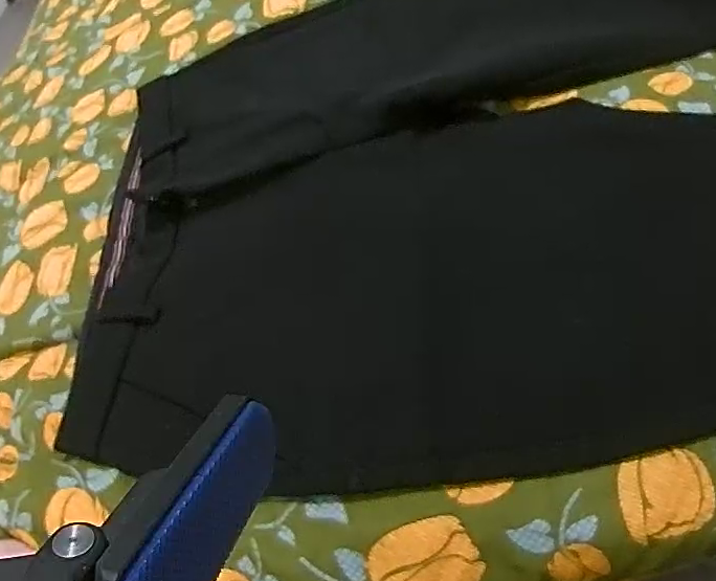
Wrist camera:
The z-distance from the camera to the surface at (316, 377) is 0.34 m.
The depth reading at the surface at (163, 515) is 0.09 m.
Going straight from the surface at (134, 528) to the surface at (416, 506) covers 0.24 m.
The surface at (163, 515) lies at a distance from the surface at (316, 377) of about 0.26 m.
